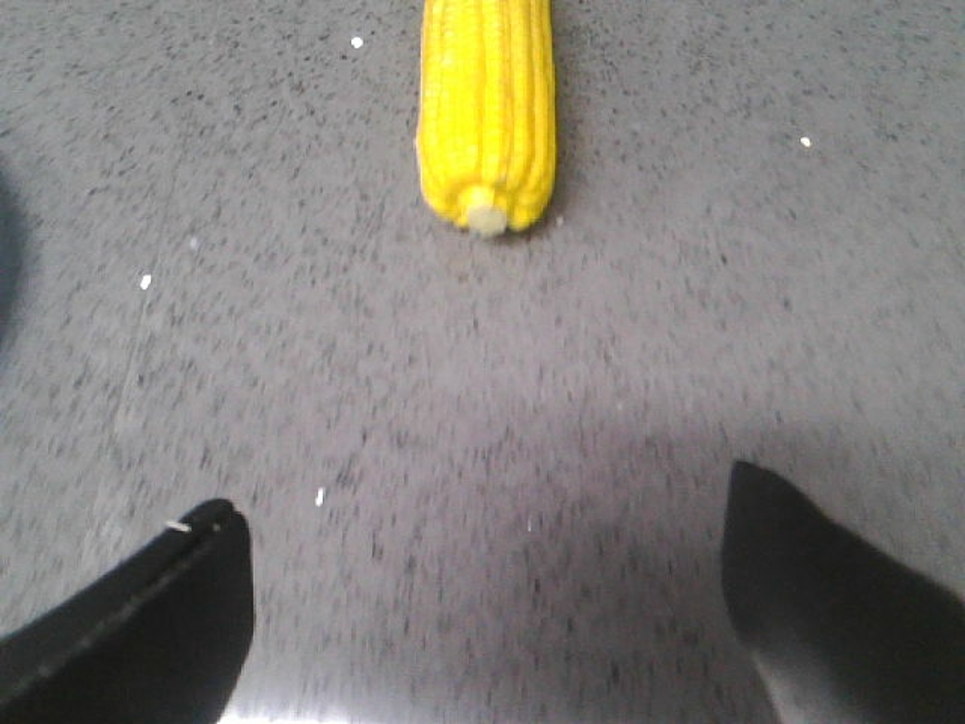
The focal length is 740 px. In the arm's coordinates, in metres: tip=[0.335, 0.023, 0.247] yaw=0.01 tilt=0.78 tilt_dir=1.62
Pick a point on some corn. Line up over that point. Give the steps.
Corn: at (487, 113)
Where the gripper would land: (513, 614)
Gap right in the picture ≈ -0.002 m
Gap up in the picture ≈ 0.157 m
Picture right, in the arm's axes = (cos(yaw), sin(yaw)) = (cos(0.01), sin(0.01)) = (1.000, 0.010)
Picture up, in the arm's axes = (-sin(yaw), cos(yaw)) = (-0.010, 1.000)
Move = gap right · picture right + gap up · picture up = -0.002 · (1.000, 0.010) + 0.157 · (-0.010, 1.000) = (-0.004, 0.157) m
Goal = tip + move = (0.335, 0.023) + (-0.004, 0.157) = (0.331, 0.180) m
Length of the move = √((-0.004)² + 0.157²) = 0.157 m
Lined up to begin with (within 0.02 m)? 0.157 ≥ 0.02, so no
